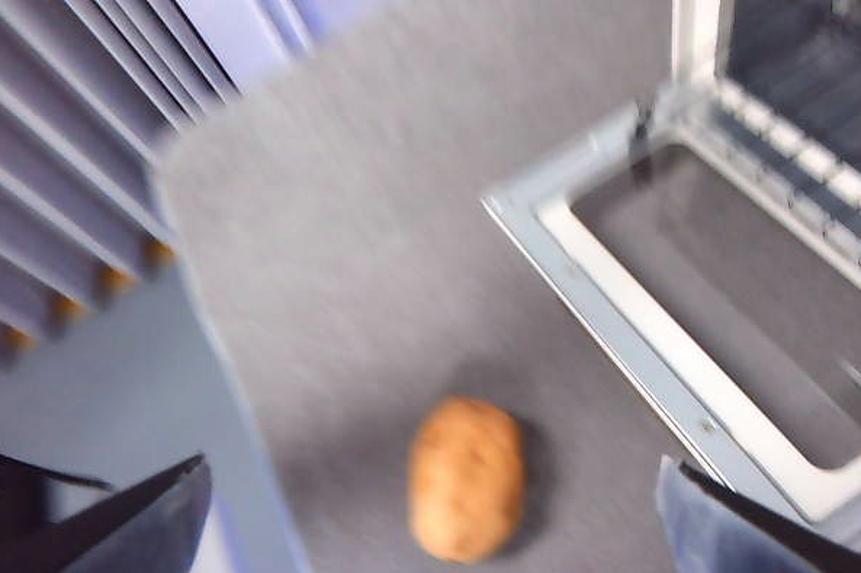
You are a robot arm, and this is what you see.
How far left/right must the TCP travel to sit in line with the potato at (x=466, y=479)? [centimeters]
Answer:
Something like 1.1 cm right.
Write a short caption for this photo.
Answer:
A gripper hovers above a potato on a grey surface beside an open toaster oven.
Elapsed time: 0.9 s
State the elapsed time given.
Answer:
0.9 s
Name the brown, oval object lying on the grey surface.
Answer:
A potato
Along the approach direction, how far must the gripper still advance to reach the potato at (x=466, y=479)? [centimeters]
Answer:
About 18.6 cm.
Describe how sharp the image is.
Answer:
The image is blurry, with much of the scene looking smeared or soft.
